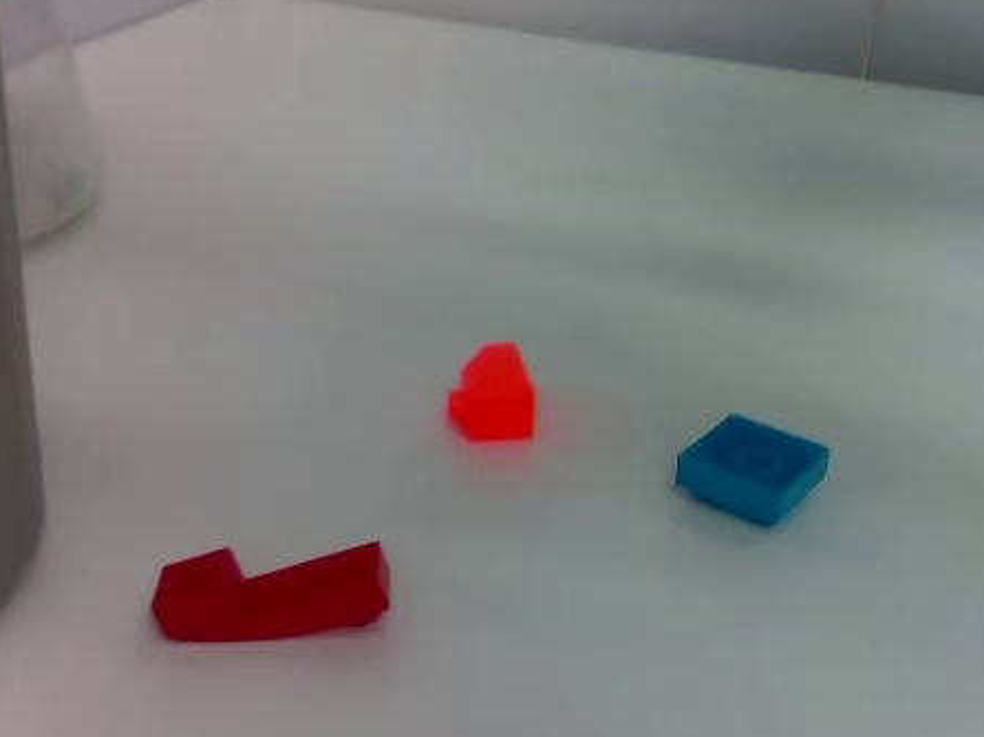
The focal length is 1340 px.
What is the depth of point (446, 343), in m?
0.43
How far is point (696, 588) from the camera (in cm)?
32.9
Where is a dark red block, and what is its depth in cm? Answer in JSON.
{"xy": [206, 599], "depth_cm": 29.3}
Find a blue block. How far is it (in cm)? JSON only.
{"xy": [755, 471], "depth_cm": 35.5}
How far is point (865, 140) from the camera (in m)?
0.67
